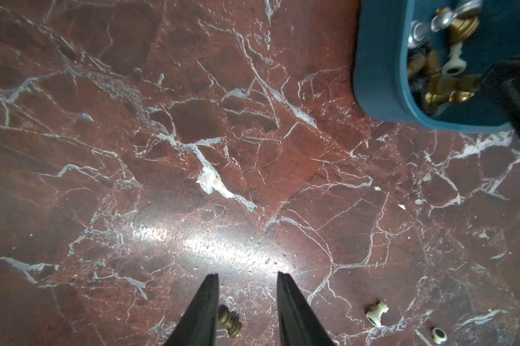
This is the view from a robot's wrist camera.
1. Project the fingertip-to-white elbow fitting at (379, 309) vector onto the approach axis: how long is it? Tell me briefly.
Looks like 93 mm.
2. I need to point straight at the white elbow fitting at (379, 309). How much left/right, how much up/down? Tell me briefly.
Shift 179 mm to the right and 185 mm down.
